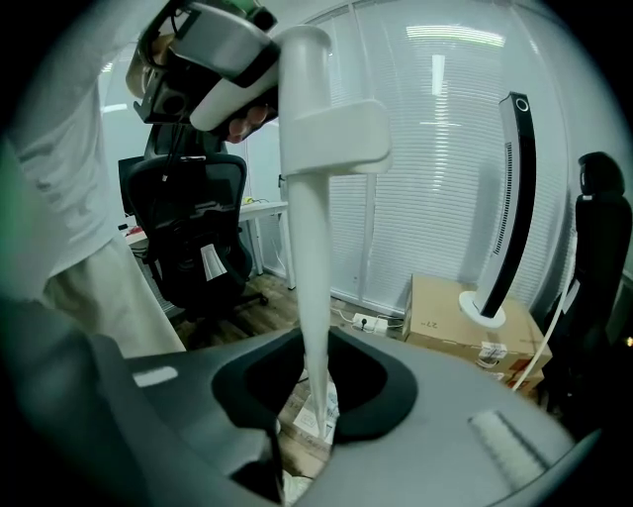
Prompt: Using depth, how far is pixel <435, 187> from pixel <209, 233>?
Response: 110.4cm

Prompt: Using depth, how far is pixel <437, 185> from pixel <252, 304>?
Response: 147.6cm

Prompt: Using depth, how far is pixel <258, 289> from pixel <286, 321>?
Response: 50.0cm

